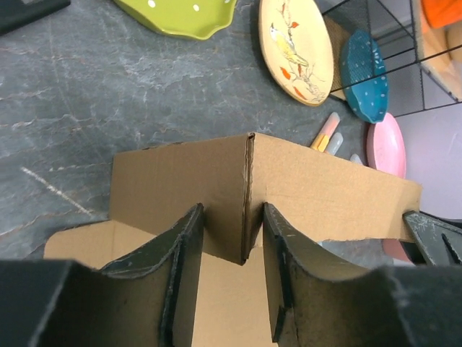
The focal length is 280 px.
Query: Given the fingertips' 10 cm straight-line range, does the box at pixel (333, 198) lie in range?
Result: Yes
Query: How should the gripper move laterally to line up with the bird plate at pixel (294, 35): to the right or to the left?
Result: right
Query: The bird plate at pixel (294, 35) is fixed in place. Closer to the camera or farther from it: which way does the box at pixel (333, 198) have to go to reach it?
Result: farther
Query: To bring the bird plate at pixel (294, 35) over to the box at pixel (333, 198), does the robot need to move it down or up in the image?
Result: down
